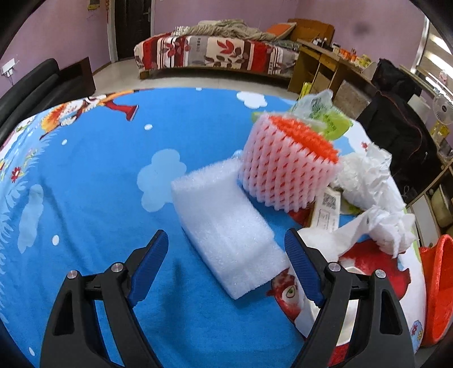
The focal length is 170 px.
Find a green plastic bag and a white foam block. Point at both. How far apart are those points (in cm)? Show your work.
Green plastic bag: pixel (320, 113), depth ≈ 15.5 cm
White foam block: pixel (224, 224), depth ≈ 11.6 cm
Offset across the image ≈ 14.4 cm
Depth offset = 15.5 - 11.6 = 3.9 cm
Total distance = sqrt(offset across the image^2 + depth offset^2) = sqrt(14.4^2 + 3.9^2) = 14.9 cm
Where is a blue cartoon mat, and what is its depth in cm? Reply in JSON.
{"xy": [85, 175], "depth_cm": 16.3}
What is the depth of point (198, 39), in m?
1.353
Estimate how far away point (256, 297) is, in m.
0.120
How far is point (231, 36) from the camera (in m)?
1.740
